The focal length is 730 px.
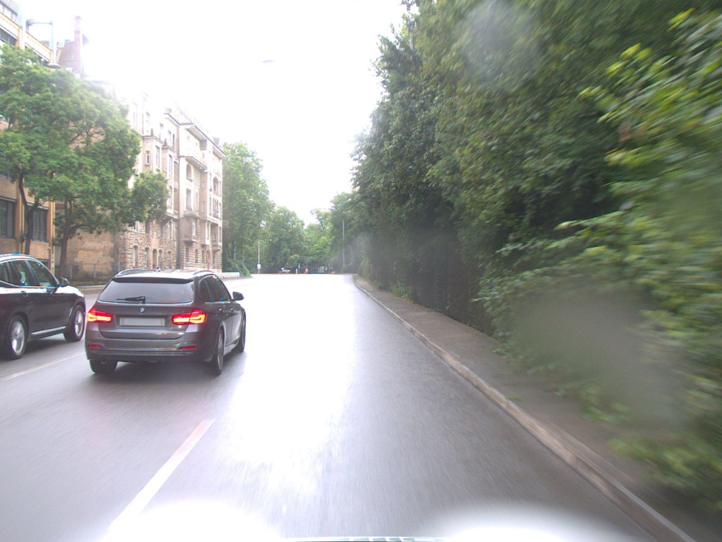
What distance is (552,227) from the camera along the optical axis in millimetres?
10943

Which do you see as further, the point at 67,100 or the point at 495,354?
the point at 67,100

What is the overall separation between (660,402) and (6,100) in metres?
47.8

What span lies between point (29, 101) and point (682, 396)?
154 feet

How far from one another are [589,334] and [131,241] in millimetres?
66000

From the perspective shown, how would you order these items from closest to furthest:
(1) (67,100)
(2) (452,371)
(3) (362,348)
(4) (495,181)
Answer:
(4) (495,181), (2) (452,371), (3) (362,348), (1) (67,100)

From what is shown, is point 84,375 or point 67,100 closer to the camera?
point 84,375

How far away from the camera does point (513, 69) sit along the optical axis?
8082 millimetres

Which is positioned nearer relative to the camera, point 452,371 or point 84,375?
point 84,375

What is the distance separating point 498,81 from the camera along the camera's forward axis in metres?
10.0

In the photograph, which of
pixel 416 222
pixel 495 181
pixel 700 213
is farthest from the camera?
pixel 416 222

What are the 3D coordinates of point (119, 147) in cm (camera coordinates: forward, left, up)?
(4793, 1600, 782)

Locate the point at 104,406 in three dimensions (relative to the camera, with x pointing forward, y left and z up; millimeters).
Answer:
(7973, 2823, -1413)

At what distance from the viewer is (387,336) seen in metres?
16.2

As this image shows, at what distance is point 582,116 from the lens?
8.78m

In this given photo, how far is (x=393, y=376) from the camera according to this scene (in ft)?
34.3

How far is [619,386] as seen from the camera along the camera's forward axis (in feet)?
23.2

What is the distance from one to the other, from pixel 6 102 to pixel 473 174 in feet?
138

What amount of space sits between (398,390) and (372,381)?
69cm

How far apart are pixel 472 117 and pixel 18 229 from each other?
177ft

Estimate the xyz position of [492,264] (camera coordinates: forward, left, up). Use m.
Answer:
(12.30, -2.22, 0.11)

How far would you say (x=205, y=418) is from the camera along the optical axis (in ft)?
24.2

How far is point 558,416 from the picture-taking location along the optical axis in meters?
7.00
